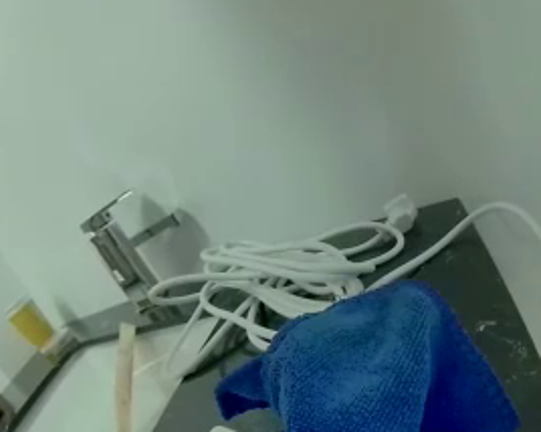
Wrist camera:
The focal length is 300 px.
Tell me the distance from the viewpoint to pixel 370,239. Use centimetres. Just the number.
33.6
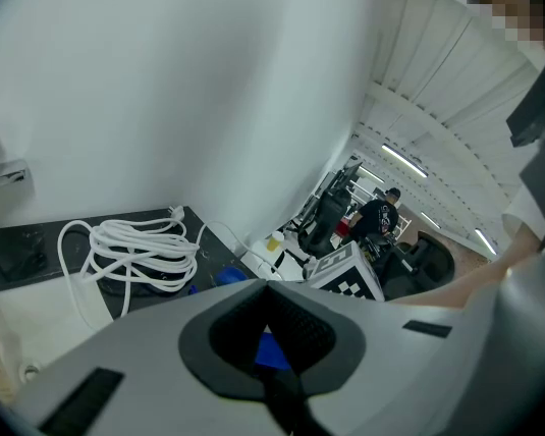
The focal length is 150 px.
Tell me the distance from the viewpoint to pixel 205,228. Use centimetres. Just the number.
41.7
